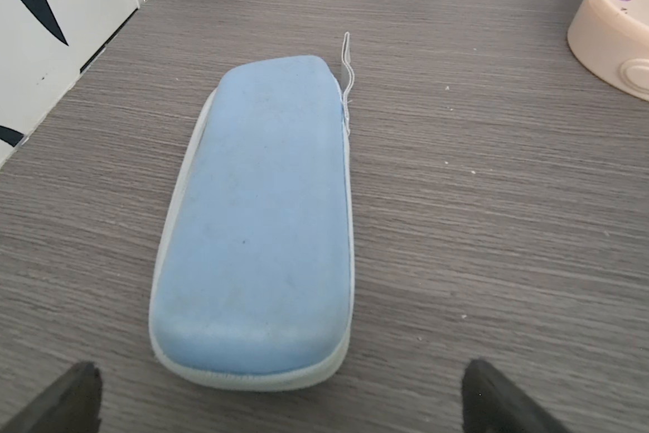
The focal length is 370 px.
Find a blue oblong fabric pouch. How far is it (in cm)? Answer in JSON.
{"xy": [253, 282], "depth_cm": 13.8}
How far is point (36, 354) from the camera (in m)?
0.161
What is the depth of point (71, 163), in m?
0.234
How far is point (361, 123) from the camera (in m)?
0.243
